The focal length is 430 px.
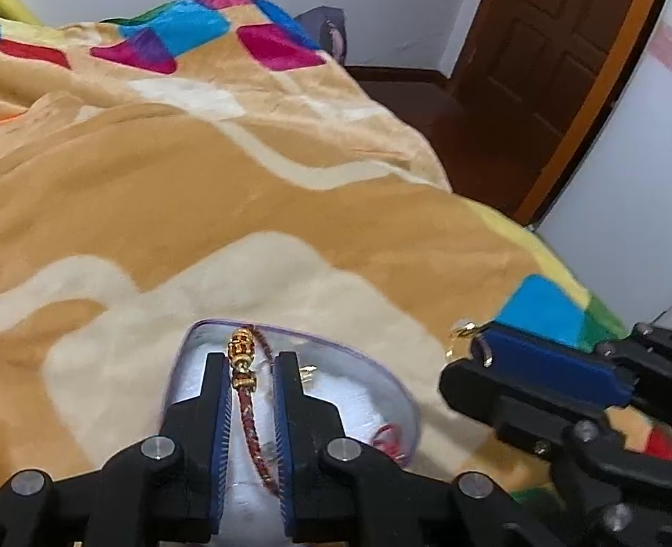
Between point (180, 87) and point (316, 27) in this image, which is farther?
point (316, 27)

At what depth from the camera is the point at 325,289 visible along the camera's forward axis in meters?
0.231

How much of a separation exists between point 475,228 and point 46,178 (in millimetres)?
283

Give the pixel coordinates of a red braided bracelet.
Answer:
[248, 423]

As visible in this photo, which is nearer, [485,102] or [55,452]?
[55,452]

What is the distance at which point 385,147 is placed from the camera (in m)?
0.506

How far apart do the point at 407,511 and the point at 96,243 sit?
18.8cm

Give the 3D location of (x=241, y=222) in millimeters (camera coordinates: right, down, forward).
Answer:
(-51, -28, 229)

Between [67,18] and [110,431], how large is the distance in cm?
133.1

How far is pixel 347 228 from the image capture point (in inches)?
10.31

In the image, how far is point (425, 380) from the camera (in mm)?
213

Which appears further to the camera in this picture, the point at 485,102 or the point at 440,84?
the point at 440,84

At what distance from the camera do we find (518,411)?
0.352 ft

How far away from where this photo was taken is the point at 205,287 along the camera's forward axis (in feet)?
0.670

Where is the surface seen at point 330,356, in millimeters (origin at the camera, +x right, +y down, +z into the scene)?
(-2, 35, 178)

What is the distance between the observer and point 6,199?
0.177 metres

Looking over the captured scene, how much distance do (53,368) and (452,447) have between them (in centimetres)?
18.6

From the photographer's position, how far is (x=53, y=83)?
1.067 feet
